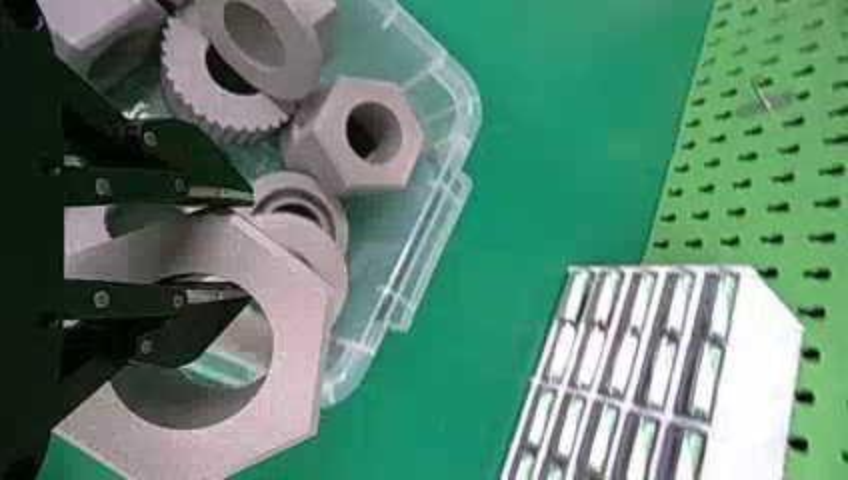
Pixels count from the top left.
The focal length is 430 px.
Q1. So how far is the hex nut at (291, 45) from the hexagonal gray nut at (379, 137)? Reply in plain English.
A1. The distance separating the hex nut at (291, 45) and the hexagonal gray nut at (379, 137) is roughly 11.5 centimeters.

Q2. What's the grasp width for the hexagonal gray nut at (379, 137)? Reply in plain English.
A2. The real width of the hexagonal gray nut at (379, 137) is roughly 9.9 centimeters.

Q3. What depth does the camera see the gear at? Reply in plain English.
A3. The gear appears at a camera distance of 32.3 centimeters.

